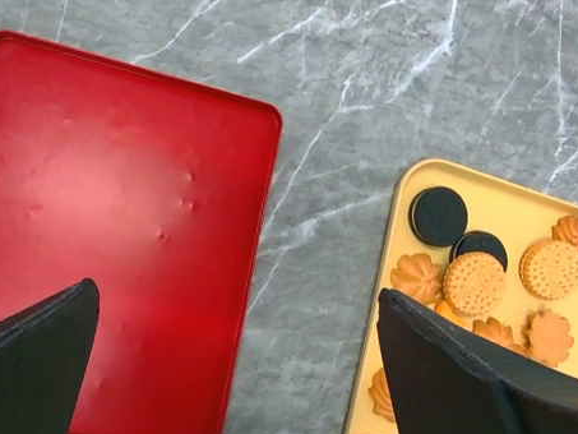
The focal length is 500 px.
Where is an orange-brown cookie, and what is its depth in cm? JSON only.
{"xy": [475, 278], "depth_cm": 36.6}
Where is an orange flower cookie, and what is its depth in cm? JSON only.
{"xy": [415, 276], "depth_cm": 37.1}
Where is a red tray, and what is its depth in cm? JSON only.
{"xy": [118, 174], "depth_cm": 33.5}
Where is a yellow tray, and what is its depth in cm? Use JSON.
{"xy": [519, 215], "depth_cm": 40.7}
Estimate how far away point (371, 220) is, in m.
0.38
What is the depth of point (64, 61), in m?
0.33
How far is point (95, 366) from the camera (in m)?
0.32
